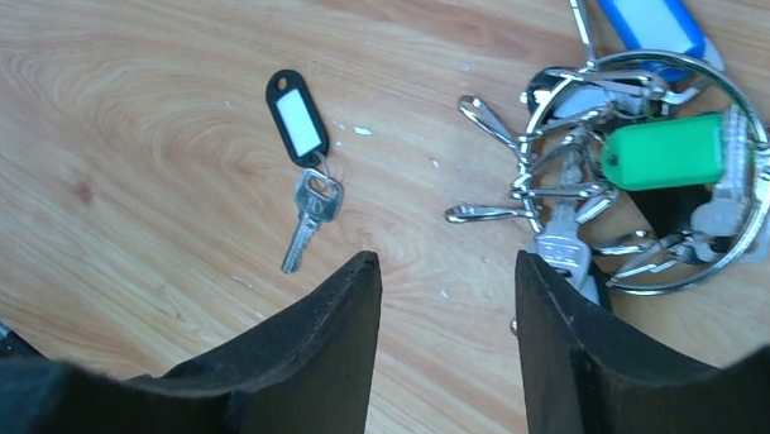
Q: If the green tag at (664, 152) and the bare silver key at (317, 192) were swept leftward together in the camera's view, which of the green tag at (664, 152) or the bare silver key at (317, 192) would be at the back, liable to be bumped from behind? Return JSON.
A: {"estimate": "the green tag"}
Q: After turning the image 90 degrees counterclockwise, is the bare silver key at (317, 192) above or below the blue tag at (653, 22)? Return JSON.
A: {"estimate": "below"}
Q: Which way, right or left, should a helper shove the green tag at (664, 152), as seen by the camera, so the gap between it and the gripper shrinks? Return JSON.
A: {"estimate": "left"}
